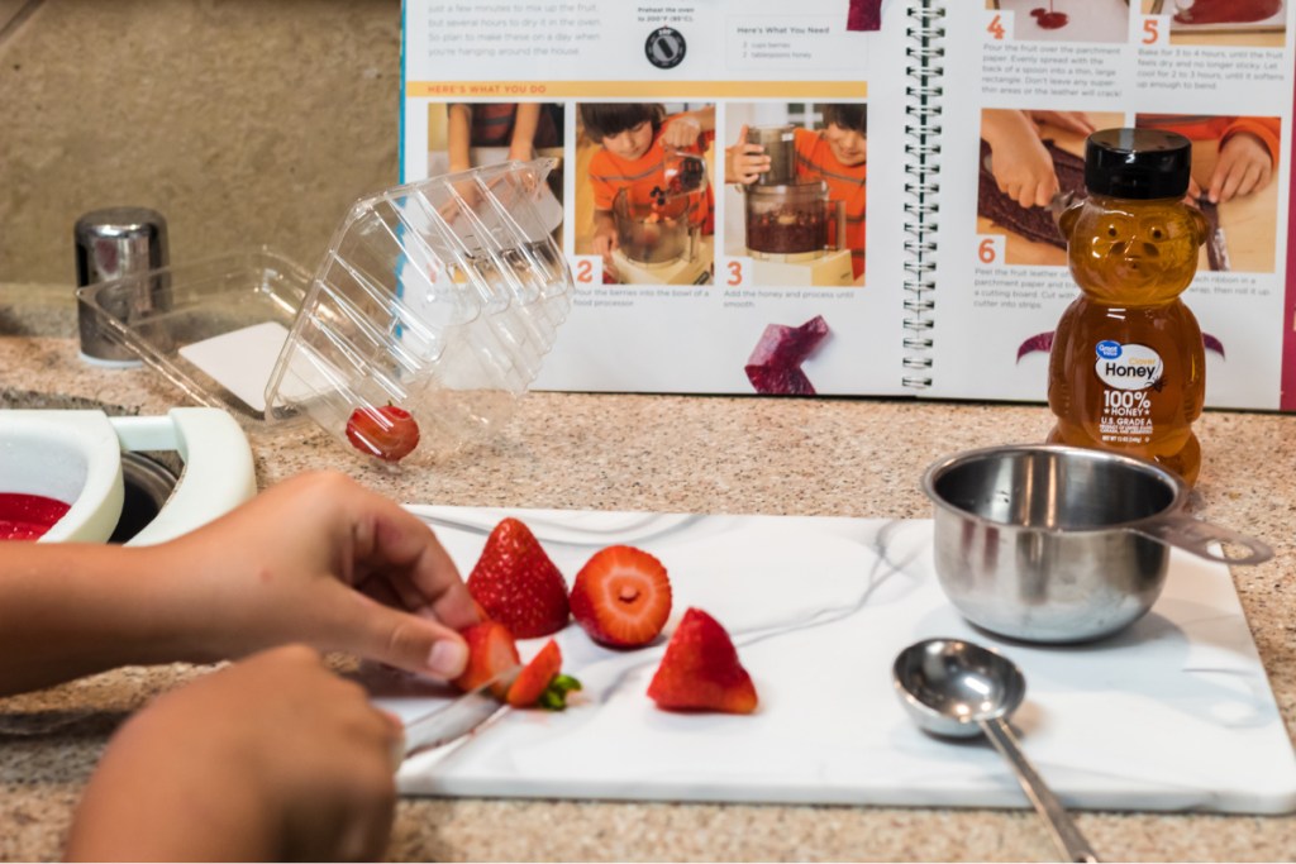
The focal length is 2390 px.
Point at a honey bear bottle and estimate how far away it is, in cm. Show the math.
Pixel: (1132, 305)
Endpoints: (1132, 128), (1132, 454)
Size in the image = 454 - 128 = 326 px
Actual size: about 13.9 cm
Depth = focal length * actual size / size in the image = 2390 * 13.9 / 326 = 101.9 cm
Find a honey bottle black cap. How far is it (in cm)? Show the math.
Pixel: (1138, 163)
Endpoints: (1085, 162), (1191, 165)
Size in the image = sqrt((1191 - 1085)^2 + (165 - 162)^2) = 106 px
Actual size: about 4.4 cm
Depth = focal length * actual size / size in the image = 2390 * 4.4 / 106 = 99.2 cm
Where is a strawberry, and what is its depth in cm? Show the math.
Pixel: (519, 583)
Endpoints: (491, 531), (547, 635)
Size in the image = sqrt((547 - 491)^2 + (635 - 531)^2) = 118 px
Actual size: about 4.5 cm
Depth = focal length * actual size / size in the image = 2390 * 4.5 / 118 = 91.1 cm
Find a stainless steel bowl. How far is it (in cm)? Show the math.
Pixel: (1063, 538)
Endpoints: (935, 535), (1271, 550)
Size in the image = sqrt((1271 - 935)^2 + (550 - 535)^2) = 336 px
Actual size: about 12.4 cm
Depth = focal length * actual size / size in the image = 2390 * 12.4 / 336 = 88.2 cm
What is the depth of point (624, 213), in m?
1.15
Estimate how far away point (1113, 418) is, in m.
1.01
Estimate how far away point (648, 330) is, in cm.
115.5
